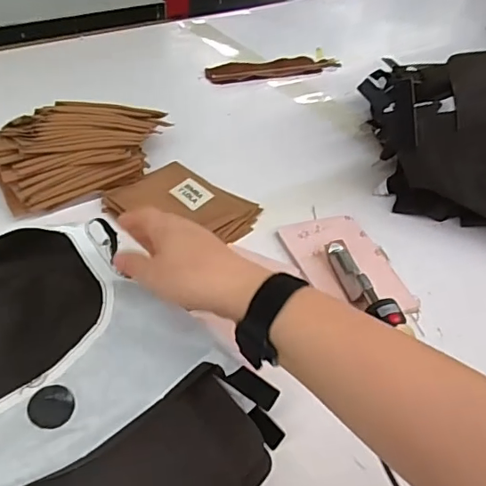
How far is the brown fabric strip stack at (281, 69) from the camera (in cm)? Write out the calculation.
Edge pixels: (204, 75), (339, 61)
Actual size ≈ 30.0 cm
Size in the image = √((339 - 204)² + (75 - 61)²) = 136 px
Focal length ≈ 510 px
Depth = focal length × actual size / size in the image = 510 × 30.0 / 136 = 112.5 cm
